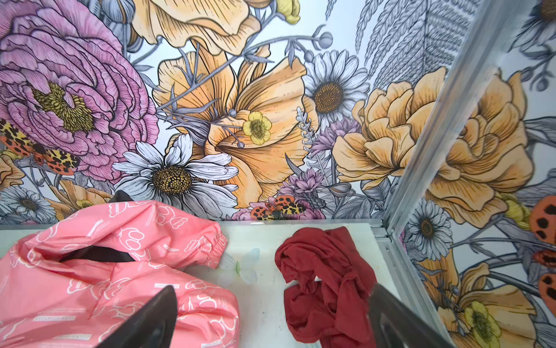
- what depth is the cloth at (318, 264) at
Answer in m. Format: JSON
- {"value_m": 0.329}
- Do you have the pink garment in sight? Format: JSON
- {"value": true}
